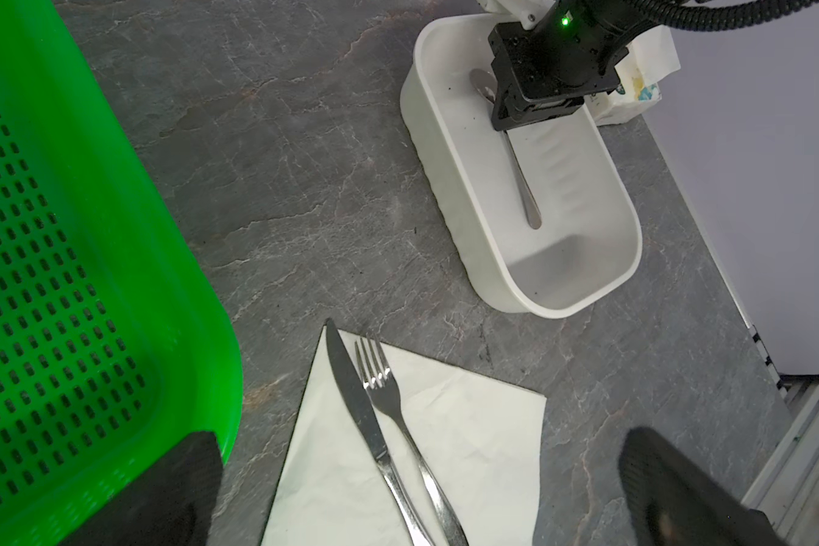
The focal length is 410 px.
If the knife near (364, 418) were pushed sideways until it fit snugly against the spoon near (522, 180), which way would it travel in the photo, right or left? right
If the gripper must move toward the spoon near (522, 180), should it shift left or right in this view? right
